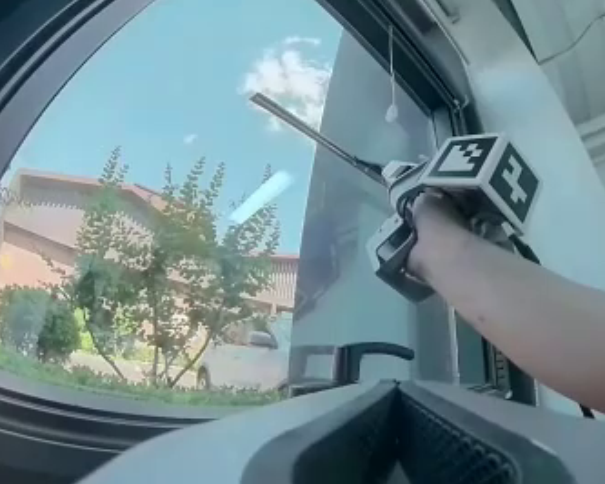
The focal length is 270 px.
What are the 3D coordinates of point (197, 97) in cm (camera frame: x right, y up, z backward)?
(-16.3, 20.7, -38.9)

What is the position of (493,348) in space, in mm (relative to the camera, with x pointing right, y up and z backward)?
(334, -200, -393)

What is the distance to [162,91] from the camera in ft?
1.189

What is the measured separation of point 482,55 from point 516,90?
0.269 meters

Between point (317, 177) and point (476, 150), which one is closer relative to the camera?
point (476, 150)

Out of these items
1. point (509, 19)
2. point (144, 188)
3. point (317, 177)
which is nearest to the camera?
point (144, 188)

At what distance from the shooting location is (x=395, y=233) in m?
0.247

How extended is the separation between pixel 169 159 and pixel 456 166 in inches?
13.55

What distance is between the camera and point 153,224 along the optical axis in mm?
343

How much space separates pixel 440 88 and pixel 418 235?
0.621 metres

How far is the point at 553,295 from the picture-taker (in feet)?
0.435

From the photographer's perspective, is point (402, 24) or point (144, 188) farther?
point (402, 24)

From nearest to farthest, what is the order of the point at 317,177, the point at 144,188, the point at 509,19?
the point at 144,188 < the point at 317,177 < the point at 509,19

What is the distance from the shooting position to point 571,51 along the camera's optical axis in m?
0.944

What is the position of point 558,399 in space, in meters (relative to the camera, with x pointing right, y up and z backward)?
(0.438, -0.297, -0.305)

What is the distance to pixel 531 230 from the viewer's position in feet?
1.478

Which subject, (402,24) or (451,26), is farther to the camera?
(451,26)

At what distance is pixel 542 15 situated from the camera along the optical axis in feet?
2.936

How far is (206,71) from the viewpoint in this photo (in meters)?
0.402

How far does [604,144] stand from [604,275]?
178.7 cm

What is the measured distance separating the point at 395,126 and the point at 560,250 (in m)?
0.495

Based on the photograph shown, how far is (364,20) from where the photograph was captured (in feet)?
1.696

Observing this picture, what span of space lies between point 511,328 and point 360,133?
1.700 feet
